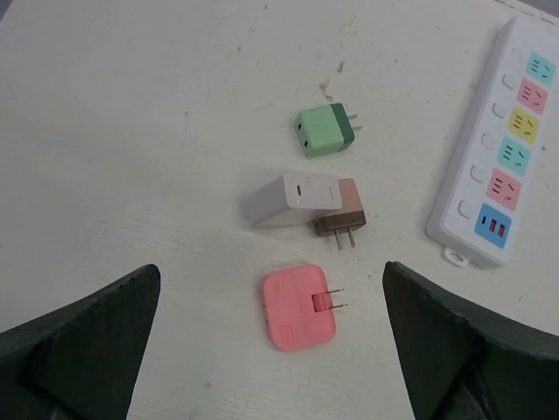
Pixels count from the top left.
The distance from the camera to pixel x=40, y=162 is 31.7 cm.
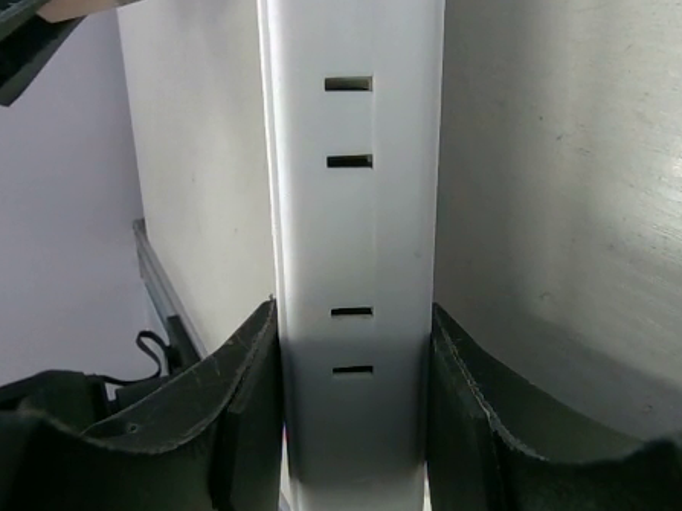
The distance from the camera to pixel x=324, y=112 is 10.2 cm.
